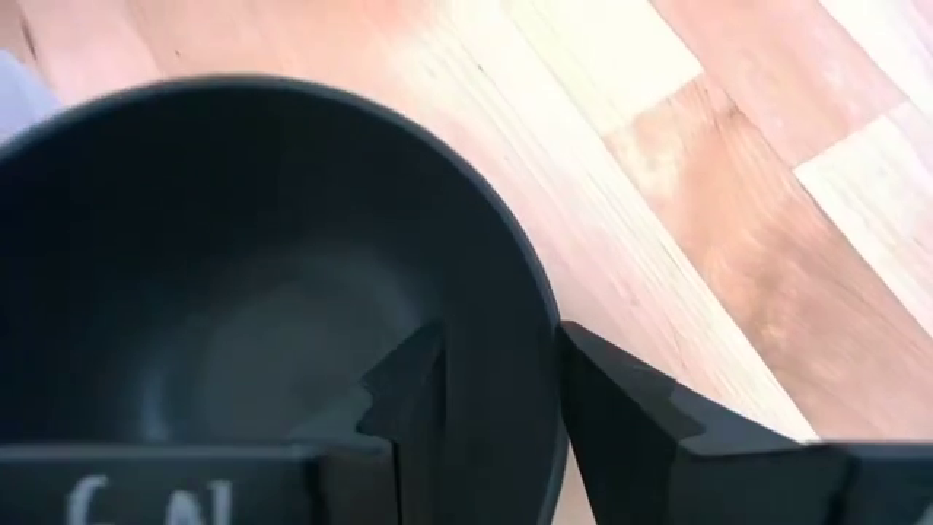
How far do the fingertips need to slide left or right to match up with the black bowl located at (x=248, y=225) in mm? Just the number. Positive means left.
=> +82
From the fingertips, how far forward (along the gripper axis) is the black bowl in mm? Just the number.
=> 54
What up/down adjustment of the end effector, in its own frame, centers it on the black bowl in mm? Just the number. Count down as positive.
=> -12
